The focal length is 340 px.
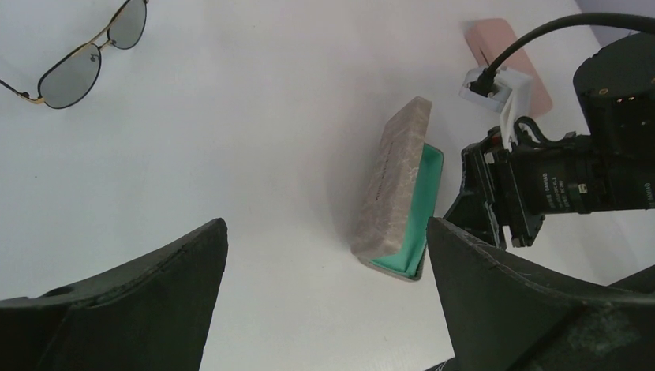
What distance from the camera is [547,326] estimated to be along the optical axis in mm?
67

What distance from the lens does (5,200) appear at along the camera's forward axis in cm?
26.8

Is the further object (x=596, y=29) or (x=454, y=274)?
(x=596, y=29)

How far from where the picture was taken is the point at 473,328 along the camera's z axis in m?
0.102

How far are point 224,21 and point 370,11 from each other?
20.1cm

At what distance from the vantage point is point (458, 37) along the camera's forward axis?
0.510 m

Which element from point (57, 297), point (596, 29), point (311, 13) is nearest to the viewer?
point (57, 297)

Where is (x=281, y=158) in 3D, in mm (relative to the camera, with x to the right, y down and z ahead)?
(-48, -28, 354)

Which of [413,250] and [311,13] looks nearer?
[413,250]

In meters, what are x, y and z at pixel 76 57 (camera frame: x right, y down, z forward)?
(-0.202, -0.103, 0.274)

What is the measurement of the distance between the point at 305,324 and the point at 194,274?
0.714 ft

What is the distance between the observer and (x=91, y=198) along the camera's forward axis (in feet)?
0.942

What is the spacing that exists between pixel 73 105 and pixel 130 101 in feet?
0.150

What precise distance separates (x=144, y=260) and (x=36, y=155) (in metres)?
0.272

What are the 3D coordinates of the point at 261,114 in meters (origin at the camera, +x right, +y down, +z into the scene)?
(-0.070, -0.075, 0.364)

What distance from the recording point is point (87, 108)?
0.310 metres

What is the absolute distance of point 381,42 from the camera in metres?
0.455

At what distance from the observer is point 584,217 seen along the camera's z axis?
468 millimetres

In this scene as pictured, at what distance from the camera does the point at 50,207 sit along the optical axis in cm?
27.6

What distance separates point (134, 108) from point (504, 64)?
1.548ft

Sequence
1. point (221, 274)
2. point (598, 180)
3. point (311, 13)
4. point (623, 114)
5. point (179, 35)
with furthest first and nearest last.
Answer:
point (311, 13) → point (179, 35) → point (598, 180) → point (623, 114) → point (221, 274)

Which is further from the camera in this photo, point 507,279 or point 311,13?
point 311,13

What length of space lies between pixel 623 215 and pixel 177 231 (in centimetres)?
60.7
